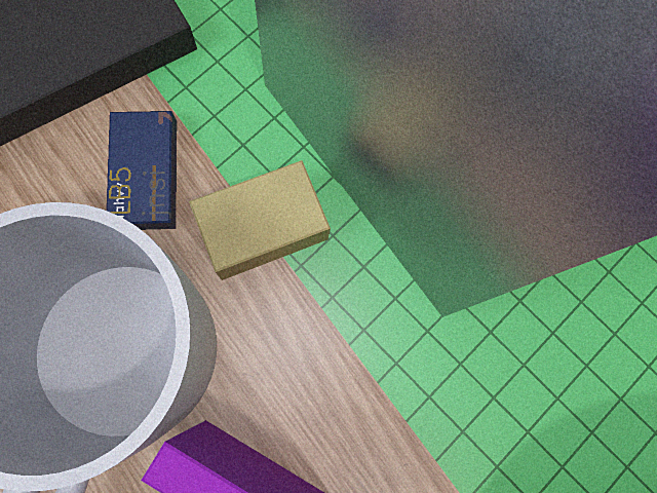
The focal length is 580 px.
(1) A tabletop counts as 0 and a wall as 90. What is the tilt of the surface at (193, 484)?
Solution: roughly 0 deg
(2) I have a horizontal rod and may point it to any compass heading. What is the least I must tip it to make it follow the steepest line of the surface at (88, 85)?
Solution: roughly 90 deg
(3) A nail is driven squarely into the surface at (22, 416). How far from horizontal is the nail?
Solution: roughly 3 deg
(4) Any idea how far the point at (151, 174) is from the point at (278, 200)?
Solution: roughly 5.8 cm
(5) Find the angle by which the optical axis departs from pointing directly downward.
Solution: roughly 13 deg
